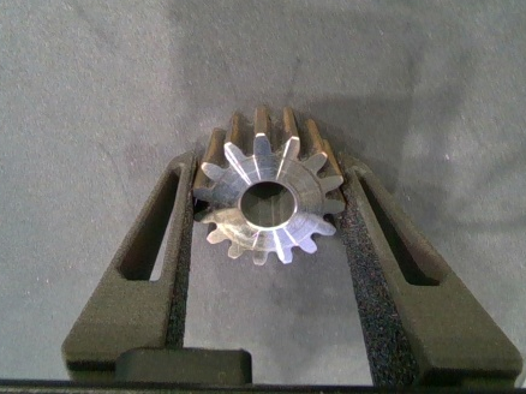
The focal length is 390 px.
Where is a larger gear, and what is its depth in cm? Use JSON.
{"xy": [264, 193], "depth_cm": 11.1}
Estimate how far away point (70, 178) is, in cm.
13.6
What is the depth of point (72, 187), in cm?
13.8
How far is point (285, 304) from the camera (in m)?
0.157
